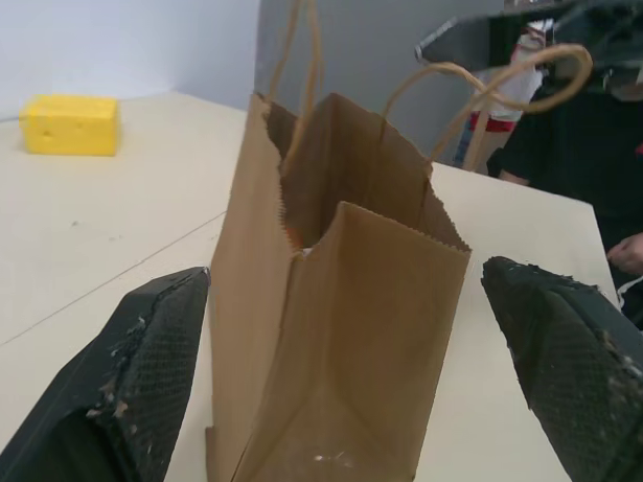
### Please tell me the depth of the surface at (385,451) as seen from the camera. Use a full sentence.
Along the camera's viewing axis, the surface at (385,451) is 18.7 cm out.

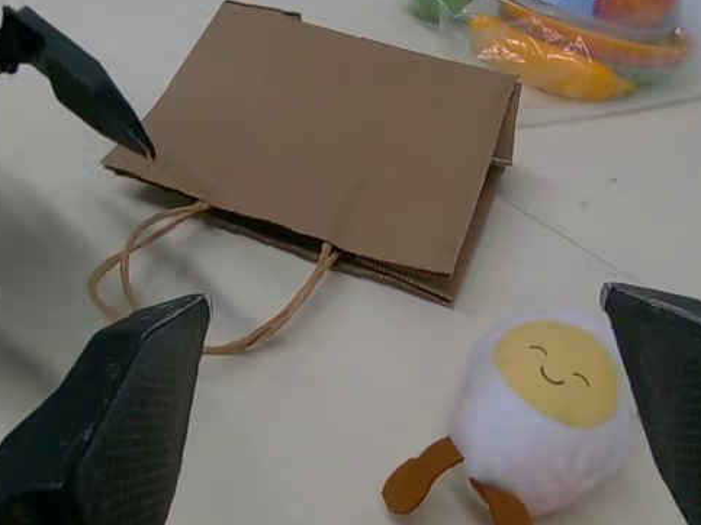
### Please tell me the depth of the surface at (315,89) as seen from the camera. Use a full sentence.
Along the camera's viewing axis, the surface at (315,89) is 34.3 cm out.

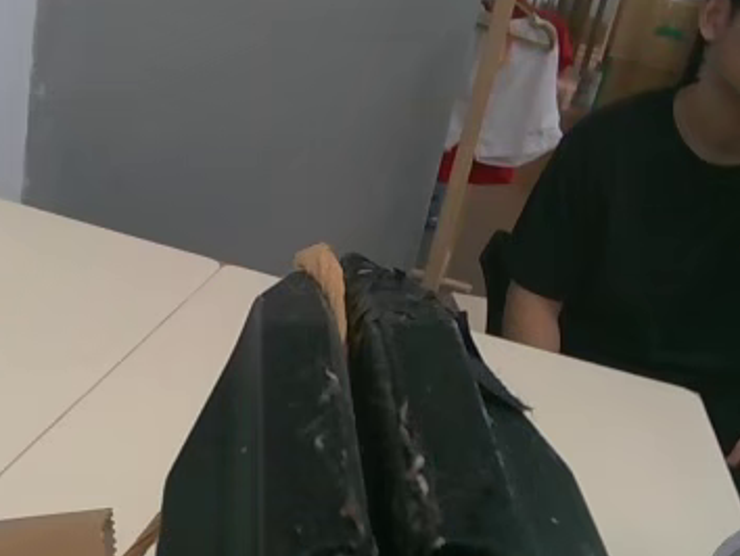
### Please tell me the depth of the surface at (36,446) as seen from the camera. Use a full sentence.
Along the camera's viewing axis, the surface at (36,446) is 41.0 cm out.

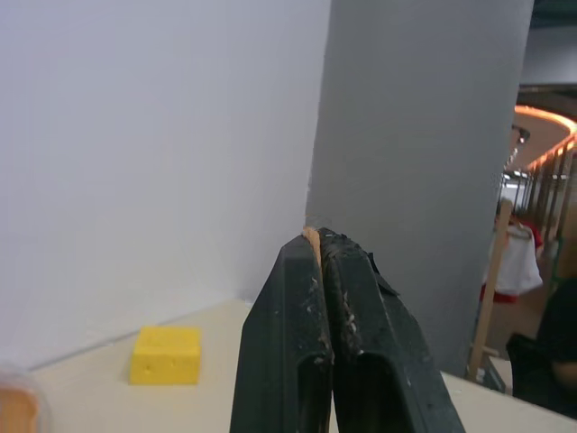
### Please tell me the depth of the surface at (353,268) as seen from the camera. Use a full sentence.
Along the camera's viewing axis, the surface at (353,268) is 7.2 cm out.

